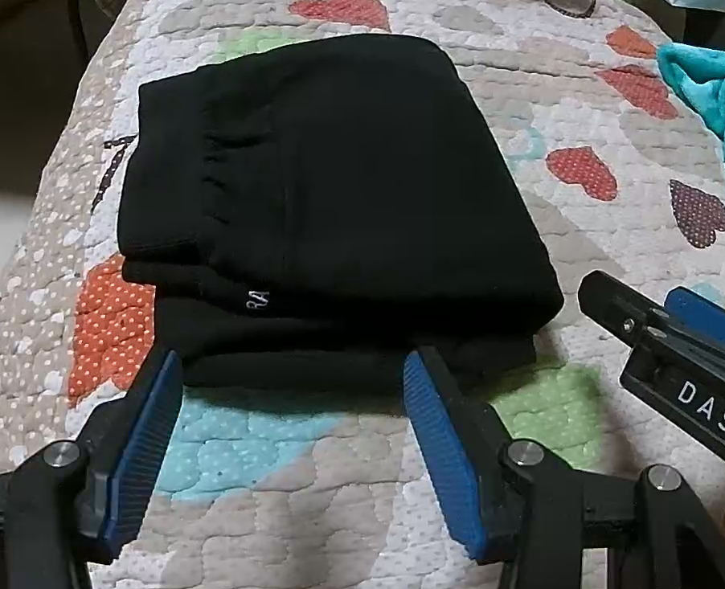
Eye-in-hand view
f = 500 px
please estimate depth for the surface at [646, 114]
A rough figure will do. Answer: roughly 40 cm
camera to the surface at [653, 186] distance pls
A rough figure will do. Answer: roughly 35 cm
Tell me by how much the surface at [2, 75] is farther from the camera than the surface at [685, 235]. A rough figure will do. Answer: roughly 43 cm
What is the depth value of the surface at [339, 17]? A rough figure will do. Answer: roughly 39 cm
